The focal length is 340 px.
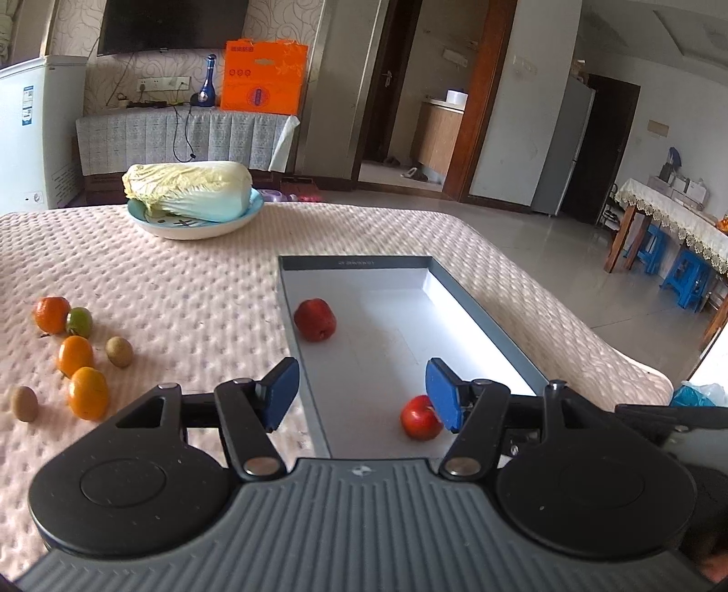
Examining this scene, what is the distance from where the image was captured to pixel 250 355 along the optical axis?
0.26 metres

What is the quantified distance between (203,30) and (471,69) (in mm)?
2914

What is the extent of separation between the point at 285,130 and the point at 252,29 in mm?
783

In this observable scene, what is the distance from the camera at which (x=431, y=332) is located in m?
0.32

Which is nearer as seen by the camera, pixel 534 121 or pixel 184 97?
pixel 184 97

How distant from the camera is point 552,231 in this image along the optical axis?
273.3 centimetres

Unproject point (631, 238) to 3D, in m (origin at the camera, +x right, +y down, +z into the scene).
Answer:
(2.342, -0.409, 2.255)

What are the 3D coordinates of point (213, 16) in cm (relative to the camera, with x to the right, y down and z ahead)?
(-83.8, -150.7, 131.6)

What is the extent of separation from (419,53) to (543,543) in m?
3.80

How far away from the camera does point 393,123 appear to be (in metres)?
3.26

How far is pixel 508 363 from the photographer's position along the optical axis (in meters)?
0.26

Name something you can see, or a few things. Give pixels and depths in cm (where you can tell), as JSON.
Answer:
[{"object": "green fruit", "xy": [79, 321], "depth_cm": 20.9}, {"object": "plate", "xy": [191, 230], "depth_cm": 35.6}, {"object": "box", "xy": [300, 346]}, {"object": "quilted table", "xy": [191, 291], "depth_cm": 30.8}, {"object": "kiwi", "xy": [24, 403]}, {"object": "cabbage", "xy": [189, 191], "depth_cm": 38.9}]

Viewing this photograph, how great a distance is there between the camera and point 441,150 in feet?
9.85

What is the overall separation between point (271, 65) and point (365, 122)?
84.4cm

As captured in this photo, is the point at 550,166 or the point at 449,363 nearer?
the point at 449,363

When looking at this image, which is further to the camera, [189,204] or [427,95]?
[427,95]

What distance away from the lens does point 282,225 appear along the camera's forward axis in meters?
0.47

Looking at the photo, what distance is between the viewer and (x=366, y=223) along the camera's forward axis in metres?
0.54
